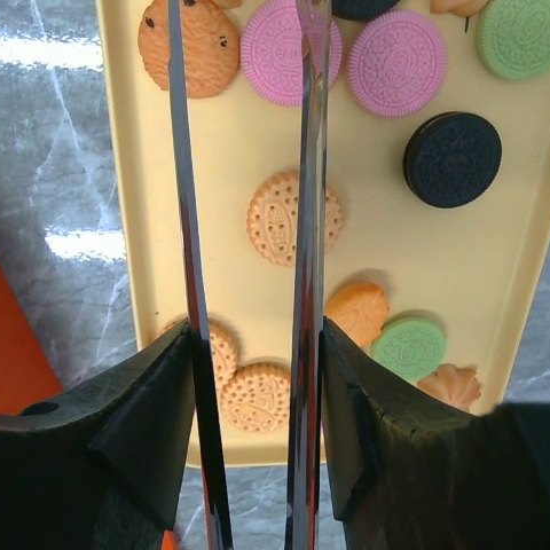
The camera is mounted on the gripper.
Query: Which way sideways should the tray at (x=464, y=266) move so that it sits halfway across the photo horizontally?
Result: left
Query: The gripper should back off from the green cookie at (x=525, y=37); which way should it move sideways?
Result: left
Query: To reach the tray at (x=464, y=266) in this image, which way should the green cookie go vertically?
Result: down
